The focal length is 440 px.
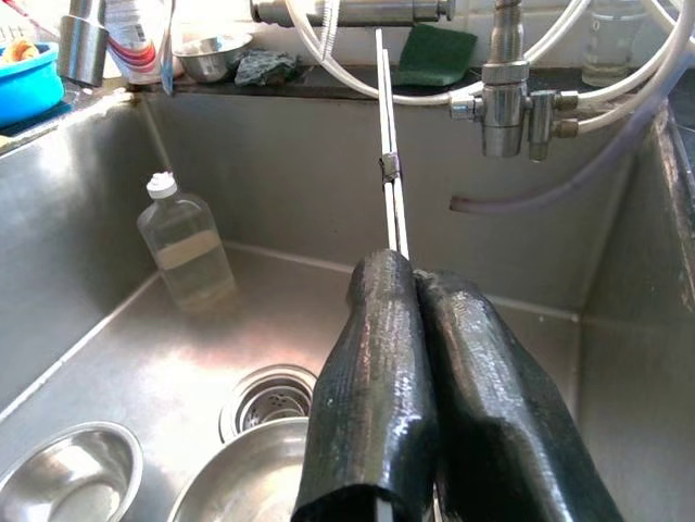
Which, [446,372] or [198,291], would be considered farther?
[198,291]

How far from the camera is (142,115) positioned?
52.7 cm

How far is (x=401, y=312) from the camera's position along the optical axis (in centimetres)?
6.7

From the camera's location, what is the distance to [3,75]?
410mm

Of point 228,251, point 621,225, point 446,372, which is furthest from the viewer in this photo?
point 228,251

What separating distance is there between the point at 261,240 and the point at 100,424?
295 mm

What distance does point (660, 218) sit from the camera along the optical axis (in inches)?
9.41

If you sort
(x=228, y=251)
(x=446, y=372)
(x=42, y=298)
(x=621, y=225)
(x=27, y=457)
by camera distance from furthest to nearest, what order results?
(x=228, y=251) > (x=42, y=298) > (x=27, y=457) > (x=621, y=225) > (x=446, y=372)

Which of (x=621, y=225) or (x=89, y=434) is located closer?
(x=621, y=225)

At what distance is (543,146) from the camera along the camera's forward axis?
0.833ft

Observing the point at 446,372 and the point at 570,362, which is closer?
the point at 446,372

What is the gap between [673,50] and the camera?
235 mm

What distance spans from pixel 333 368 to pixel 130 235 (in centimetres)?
55.3

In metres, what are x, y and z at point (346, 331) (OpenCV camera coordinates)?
(0.001, 0.012, 0.068)

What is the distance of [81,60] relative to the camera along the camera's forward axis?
0.242m

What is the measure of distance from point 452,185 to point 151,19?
1.211ft

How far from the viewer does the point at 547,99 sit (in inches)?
9.45

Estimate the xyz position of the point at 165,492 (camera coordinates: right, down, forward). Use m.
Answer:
(-0.157, 0.210, 0.378)

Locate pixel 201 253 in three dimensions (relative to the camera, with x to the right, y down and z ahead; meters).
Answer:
(-0.167, 0.000, 0.507)

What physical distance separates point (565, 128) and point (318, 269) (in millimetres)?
375

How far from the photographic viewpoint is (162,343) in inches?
20.14

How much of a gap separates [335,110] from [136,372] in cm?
35.9

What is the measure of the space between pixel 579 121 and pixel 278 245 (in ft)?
1.376
